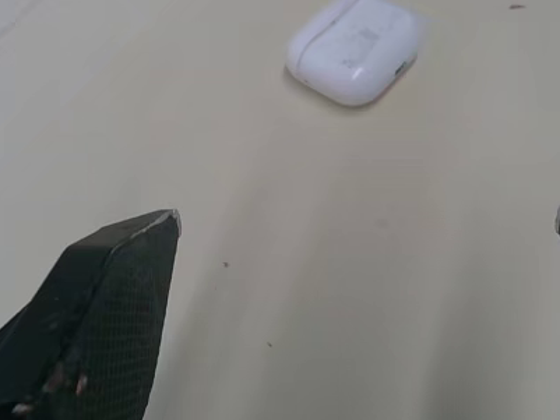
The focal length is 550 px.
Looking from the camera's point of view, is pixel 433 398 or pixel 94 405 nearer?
pixel 94 405

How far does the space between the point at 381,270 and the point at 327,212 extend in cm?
2.8

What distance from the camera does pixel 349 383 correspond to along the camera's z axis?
0.503 feet

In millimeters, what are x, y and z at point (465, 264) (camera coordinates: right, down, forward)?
(57, 17, 165)

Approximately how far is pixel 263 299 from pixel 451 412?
0.063 metres

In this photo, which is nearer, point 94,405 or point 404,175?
point 94,405

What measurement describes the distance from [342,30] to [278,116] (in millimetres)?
50

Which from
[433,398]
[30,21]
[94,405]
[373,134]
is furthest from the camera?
[30,21]

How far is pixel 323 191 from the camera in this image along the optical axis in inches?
7.50

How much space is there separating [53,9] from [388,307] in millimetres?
228

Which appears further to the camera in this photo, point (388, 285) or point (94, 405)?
point (388, 285)

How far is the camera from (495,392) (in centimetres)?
14.4

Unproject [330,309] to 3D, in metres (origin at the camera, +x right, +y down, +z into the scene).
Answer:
(0.016, 0.030, 0.167)

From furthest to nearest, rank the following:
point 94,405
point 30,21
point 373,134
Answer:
point 30,21 > point 373,134 > point 94,405

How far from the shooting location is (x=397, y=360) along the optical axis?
0.508ft

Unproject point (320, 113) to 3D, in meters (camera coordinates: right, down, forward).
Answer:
(0.016, -0.037, 0.209)

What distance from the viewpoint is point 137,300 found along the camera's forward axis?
82 millimetres

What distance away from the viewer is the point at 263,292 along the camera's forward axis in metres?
0.173

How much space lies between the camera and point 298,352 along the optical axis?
0.525 feet

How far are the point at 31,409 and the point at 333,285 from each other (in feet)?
0.390

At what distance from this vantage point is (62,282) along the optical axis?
0.071 m

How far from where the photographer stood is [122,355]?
0.076m

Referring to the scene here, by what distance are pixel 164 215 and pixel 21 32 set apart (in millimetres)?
222
